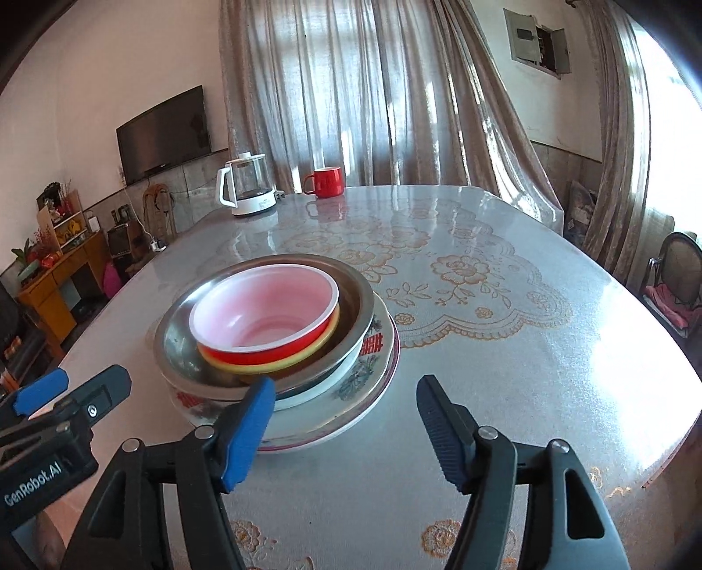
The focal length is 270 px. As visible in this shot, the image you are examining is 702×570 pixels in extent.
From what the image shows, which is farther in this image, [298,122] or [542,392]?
[298,122]

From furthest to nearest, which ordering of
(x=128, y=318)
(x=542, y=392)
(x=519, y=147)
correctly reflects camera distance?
(x=519, y=147)
(x=128, y=318)
(x=542, y=392)

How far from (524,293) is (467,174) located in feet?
4.860

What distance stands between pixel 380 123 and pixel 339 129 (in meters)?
0.274

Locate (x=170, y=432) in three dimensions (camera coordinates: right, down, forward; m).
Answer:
(-0.147, 0.107, 0.175)

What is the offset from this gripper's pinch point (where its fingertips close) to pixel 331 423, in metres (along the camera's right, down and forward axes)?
(-0.009, 0.032, 0.016)

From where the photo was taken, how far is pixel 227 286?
221mm

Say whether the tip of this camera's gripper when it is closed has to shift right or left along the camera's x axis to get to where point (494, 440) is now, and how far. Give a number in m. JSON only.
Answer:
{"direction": "right", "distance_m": 0.044}

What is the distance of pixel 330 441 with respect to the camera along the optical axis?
6.73 inches

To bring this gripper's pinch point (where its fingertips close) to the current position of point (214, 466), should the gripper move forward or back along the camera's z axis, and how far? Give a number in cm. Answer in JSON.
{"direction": "back", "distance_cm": 6.9}

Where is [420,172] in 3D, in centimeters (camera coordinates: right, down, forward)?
(50.6, -89.4, 159.6)

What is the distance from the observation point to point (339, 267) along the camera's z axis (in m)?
0.236

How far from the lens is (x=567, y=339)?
21.9 centimetres

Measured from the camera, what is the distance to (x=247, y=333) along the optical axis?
0.738 ft

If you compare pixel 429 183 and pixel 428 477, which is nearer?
pixel 428 477

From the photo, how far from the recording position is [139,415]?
0.607ft

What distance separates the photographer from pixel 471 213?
21.54 inches

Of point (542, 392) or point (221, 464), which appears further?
point (542, 392)

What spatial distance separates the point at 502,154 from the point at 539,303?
1572mm

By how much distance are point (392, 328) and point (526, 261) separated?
1.015 feet

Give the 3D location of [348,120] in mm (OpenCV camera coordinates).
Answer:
(22, -1203, 1451)

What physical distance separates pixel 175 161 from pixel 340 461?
2310 millimetres

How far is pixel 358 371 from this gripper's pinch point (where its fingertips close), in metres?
0.051

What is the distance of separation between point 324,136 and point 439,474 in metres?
1.867

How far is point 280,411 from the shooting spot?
0.507 feet

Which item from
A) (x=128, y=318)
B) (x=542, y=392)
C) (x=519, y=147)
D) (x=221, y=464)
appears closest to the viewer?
(x=221, y=464)

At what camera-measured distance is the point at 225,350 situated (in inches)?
5.90
